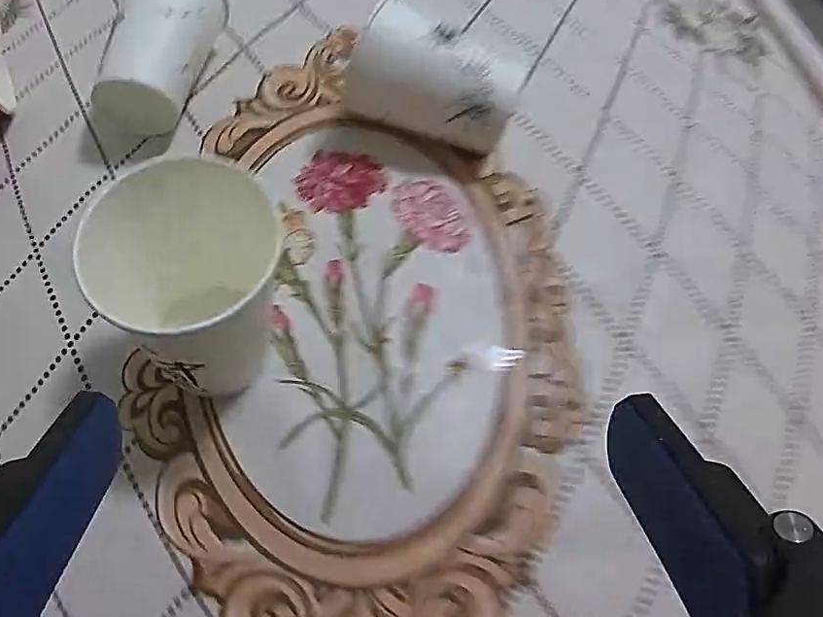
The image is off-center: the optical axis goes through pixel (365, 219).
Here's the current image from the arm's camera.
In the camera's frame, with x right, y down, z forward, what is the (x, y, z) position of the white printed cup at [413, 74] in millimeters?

(26, -80, 305)

